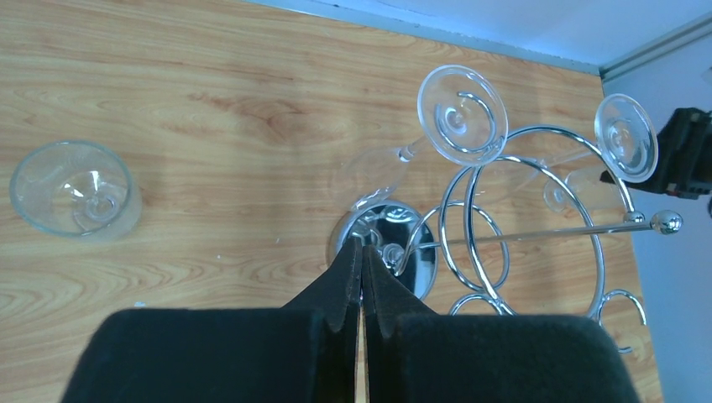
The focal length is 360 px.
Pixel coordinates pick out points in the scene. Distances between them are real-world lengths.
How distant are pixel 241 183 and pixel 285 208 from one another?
0.056 m

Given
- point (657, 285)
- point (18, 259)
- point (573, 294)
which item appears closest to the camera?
point (18, 259)

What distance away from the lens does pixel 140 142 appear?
367mm

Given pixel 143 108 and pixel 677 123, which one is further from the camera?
pixel 677 123

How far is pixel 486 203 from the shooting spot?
0.550m

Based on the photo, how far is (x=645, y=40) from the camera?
0.684 m

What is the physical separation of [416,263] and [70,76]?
1.381 feet

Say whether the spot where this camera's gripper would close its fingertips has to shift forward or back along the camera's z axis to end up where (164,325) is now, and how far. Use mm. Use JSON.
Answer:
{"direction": "back", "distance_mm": 116}

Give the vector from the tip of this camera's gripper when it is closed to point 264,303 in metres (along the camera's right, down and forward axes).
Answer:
(-0.105, 0.088, 0.243)

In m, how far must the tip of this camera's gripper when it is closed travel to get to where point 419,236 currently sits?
0.330

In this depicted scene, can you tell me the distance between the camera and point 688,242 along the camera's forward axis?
664 mm

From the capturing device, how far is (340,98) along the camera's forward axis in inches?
18.64

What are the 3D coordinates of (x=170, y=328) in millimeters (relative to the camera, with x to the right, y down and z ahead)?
(-18, 11, 33)

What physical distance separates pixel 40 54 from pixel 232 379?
1.508 feet

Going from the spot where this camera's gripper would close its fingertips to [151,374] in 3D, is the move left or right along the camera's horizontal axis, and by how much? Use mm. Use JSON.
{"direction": "left", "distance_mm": 17}

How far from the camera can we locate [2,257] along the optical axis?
308 millimetres

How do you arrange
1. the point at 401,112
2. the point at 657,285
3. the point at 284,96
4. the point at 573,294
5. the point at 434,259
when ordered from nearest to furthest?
1. the point at 284,96
2. the point at 434,259
3. the point at 401,112
4. the point at 573,294
5. the point at 657,285

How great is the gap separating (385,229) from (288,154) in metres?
0.149

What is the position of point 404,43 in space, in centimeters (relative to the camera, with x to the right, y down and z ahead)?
(6.2, -24.0, 53.4)

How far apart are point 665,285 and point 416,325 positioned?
89.6 centimetres

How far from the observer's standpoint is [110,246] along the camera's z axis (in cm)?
34.1

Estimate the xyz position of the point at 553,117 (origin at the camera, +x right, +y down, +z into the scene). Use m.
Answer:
(0.347, -0.158, 0.652)

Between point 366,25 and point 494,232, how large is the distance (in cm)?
35.5

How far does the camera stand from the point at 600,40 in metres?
0.668

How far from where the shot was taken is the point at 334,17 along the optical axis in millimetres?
492

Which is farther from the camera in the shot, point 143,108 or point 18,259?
point 143,108

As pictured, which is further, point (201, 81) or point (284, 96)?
point (284, 96)
